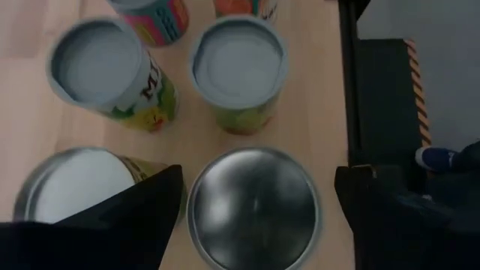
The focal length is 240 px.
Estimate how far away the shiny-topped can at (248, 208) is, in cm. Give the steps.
Real span ≈ 6.8 cm
Edges: (187, 208), (320, 208)
Span in pixels = 320 − 187 = 133 px
Distance = focal length × real span / span in pixels = 240 × 6.8 / 133 = 12.3 cm
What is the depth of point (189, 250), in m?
0.215
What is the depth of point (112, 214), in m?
0.062
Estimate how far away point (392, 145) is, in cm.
105.6
